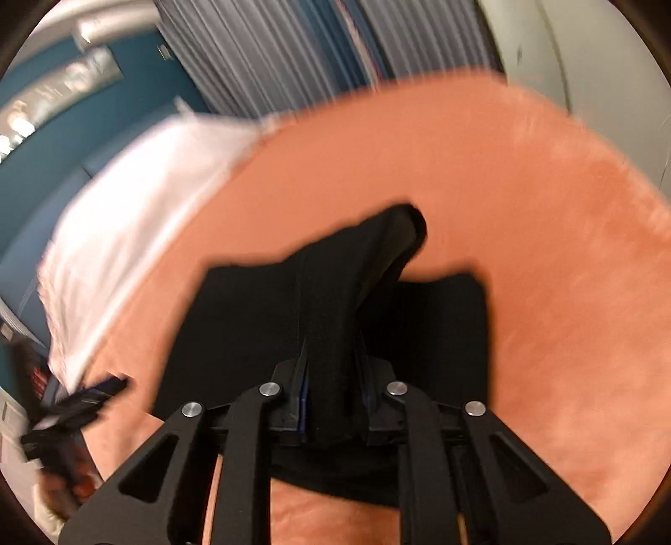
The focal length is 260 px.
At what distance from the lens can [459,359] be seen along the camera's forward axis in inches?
5.85

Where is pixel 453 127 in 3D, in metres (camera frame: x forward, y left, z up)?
(0.421, -0.239, 0.296)

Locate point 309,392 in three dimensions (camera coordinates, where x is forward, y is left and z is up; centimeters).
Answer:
(8.4, 0.9, -4.2)

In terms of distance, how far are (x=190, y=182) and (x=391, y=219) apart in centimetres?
95.1

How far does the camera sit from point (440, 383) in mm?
143

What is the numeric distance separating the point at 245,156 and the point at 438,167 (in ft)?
3.281

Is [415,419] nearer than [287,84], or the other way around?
[415,419]

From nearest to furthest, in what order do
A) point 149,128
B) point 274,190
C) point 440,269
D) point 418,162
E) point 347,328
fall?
point 347,328, point 440,269, point 418,162, point 274,190, point 149,128

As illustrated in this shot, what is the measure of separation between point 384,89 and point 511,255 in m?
1.338

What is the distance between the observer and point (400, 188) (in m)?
0.329

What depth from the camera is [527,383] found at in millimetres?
119

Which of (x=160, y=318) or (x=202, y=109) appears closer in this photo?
(x=160, y=318)

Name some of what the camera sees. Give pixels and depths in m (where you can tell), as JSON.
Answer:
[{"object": "pants", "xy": [369, 260], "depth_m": 0.108}, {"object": "blue wall", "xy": [105, 138]}]

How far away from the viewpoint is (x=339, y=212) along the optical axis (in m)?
0.348

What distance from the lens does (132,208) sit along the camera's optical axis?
654 millimetres

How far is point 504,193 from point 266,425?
1.016 feet

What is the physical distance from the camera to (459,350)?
152mm

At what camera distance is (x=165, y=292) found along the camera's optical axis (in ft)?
1.442
